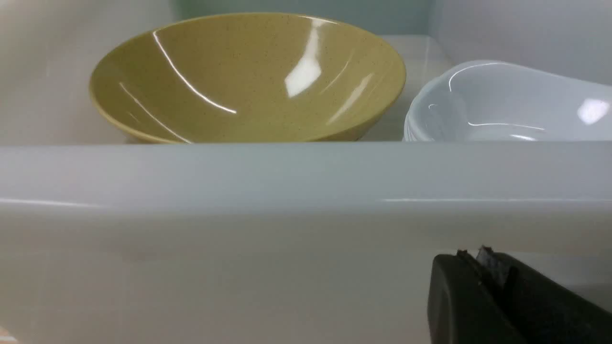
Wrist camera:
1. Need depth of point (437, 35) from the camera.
Approximately 549 millimeters.
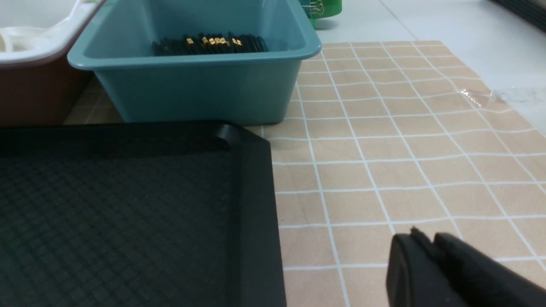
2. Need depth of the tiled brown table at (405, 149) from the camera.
Approximately 387 millimeters.
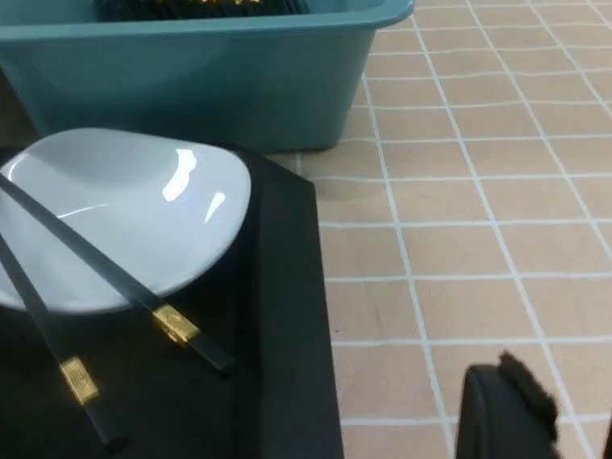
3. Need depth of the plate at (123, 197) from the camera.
Approximately 364 millimeters.
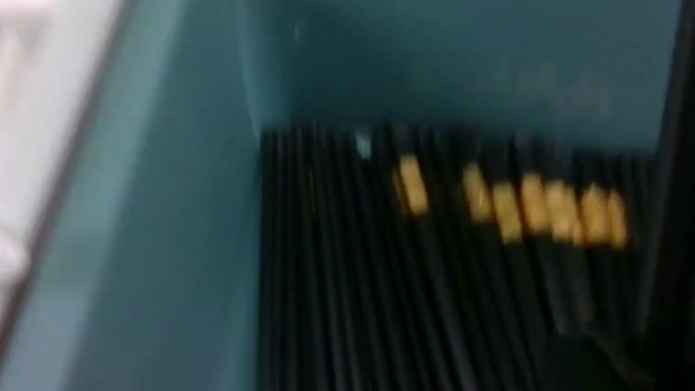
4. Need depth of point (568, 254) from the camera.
Approximately 277 millimeters.
